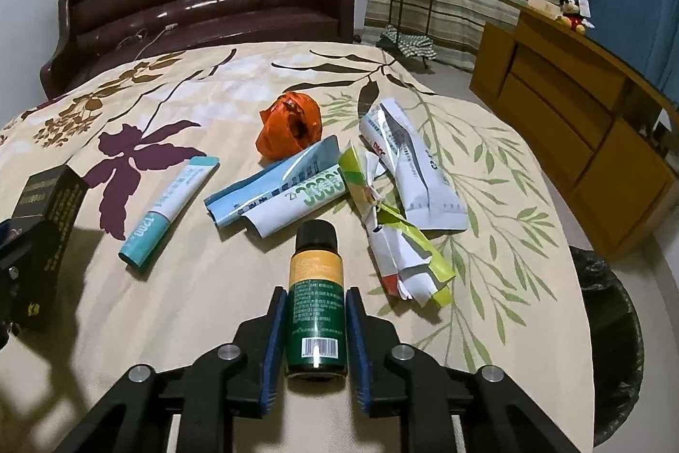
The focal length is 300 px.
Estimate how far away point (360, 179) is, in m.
0.153
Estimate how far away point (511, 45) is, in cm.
109.7
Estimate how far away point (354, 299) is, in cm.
10.7
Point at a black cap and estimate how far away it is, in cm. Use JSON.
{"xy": [316, 236], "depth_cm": 13.1}
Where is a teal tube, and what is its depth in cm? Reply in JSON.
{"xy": [168, 213], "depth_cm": 15.2}
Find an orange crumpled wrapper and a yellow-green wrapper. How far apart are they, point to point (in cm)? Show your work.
Orange crumpled wrapper: at (291, 124), depth ≈ 16.9 cm
Yellow-green wrapper: at (394, 230), depth ≈ 13.6 cm
Offset in the image plane ≈ 8.0 cm
Depth offset = 16.9 − 13.6 = 3.3 cm
Distance = √(offset in the image plane² + depth offset²) = √(8.0² + 3.3²) = 8.7 cm
